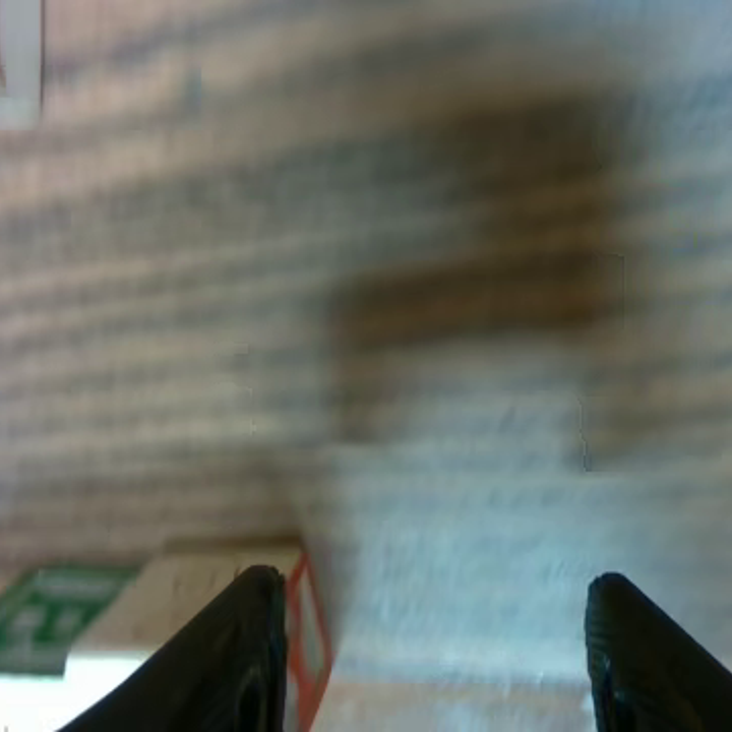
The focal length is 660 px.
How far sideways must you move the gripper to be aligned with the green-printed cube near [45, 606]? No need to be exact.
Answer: left: 76mm
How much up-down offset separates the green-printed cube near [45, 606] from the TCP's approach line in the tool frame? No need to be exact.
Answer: down: 21mm
